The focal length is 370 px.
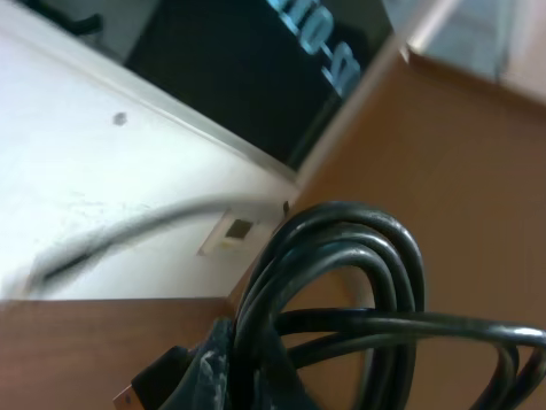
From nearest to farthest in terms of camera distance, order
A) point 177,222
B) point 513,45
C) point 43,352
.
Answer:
1. point 43,352
2. point 177,222
3. point 513,45

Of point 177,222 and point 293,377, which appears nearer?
point 293,377

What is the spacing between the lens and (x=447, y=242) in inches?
31.99

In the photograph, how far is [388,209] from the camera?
88.9 centimetres

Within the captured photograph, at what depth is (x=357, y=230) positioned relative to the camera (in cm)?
10.0

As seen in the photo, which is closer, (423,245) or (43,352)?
(43,352)

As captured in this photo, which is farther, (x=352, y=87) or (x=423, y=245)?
(x=352, y=87)

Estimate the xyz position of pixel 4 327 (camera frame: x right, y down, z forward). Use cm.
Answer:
(-38.3, 17.5, 50.2)

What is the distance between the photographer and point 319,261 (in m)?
0.092

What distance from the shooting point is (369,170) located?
930mm

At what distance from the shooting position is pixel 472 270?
0.781 metres

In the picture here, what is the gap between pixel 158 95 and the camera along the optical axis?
0.568m

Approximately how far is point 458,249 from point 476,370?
0.776 ft

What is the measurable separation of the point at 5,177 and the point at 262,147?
52.5cm

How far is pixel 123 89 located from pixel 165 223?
0.923 feet

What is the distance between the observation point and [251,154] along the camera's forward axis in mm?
807

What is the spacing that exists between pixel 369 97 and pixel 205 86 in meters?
0.493

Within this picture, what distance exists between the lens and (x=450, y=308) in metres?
0.786

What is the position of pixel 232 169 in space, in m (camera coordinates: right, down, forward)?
(-0.084, -0.072, 0.755)

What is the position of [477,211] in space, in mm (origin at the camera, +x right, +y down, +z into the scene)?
(425, 14, 797)

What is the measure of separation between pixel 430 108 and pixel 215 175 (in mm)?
530

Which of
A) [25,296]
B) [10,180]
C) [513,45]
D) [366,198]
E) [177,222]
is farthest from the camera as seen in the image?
[513,45]

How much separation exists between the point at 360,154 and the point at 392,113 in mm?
124
